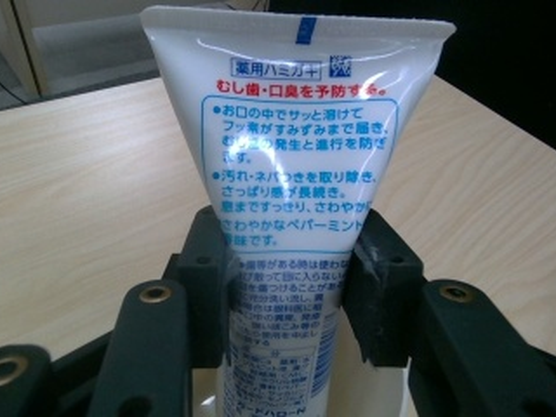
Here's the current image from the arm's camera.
### Say the depth of the spot at (165, 209). Measure in inches. Roughly is fine.
roughly 10 inches

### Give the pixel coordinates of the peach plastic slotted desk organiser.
I'd need a view that shows the peach plastic slotted desk organiser, and this one doesn't.

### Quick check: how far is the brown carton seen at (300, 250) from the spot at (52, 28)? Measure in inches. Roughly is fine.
I don't see the brown carton anywhere in the frame.

